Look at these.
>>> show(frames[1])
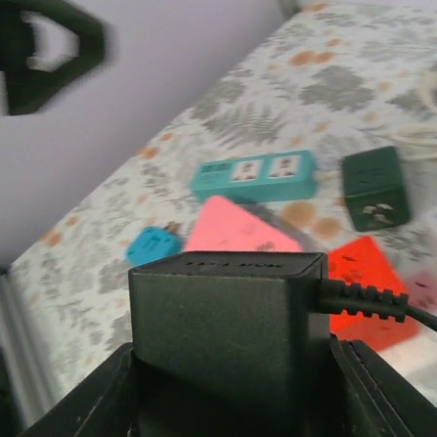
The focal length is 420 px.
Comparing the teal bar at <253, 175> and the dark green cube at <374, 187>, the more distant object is the teal bar.
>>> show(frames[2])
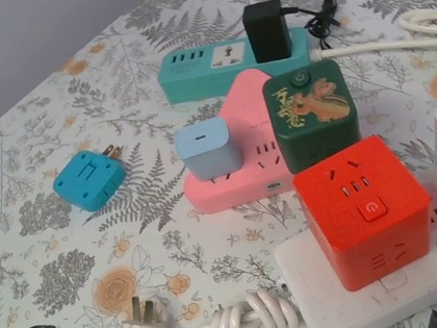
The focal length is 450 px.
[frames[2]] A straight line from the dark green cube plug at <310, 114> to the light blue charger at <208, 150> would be 8 cm long.
